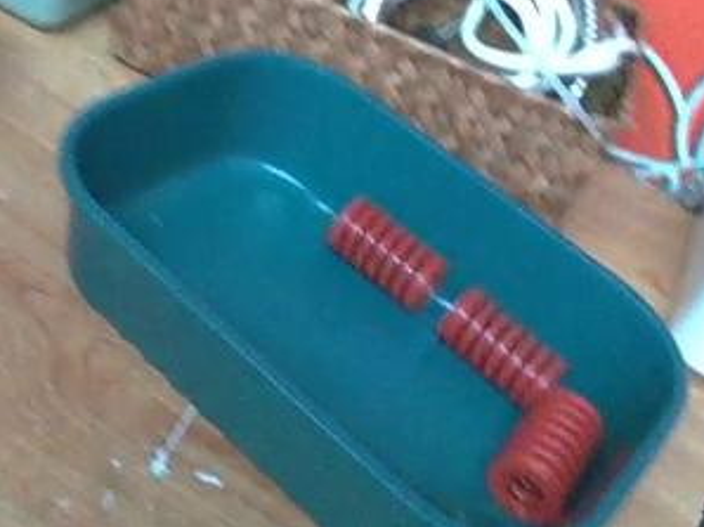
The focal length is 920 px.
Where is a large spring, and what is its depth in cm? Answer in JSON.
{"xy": [511, 358], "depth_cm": 38.6}
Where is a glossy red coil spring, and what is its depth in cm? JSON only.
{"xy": [364, 232], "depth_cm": 42.0}
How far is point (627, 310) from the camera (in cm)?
37.5
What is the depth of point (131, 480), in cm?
32.9
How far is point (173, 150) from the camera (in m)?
0.426
